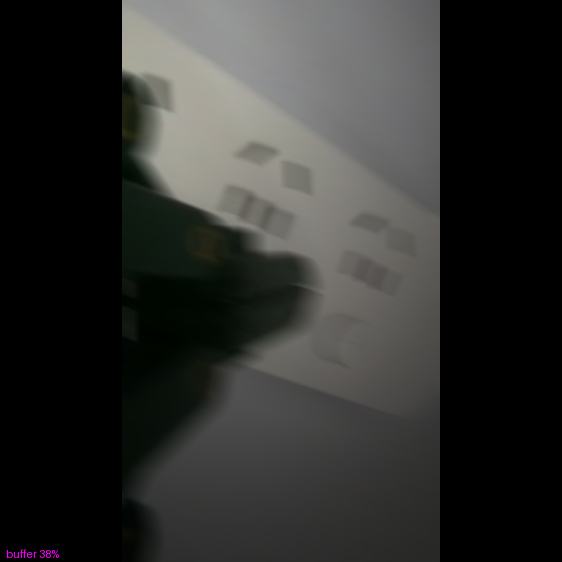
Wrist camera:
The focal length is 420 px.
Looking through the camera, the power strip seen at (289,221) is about 0.116 meters away.
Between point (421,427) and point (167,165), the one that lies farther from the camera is point (421,427).
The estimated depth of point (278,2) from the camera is 0.140 meters.
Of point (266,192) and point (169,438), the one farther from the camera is point (266,192).
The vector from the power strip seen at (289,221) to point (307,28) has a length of 0.082 meters.
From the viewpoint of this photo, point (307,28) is 0.146 meters away.
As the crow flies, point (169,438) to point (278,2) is 0.144 meters.
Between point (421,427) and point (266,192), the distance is 0.134 meters.
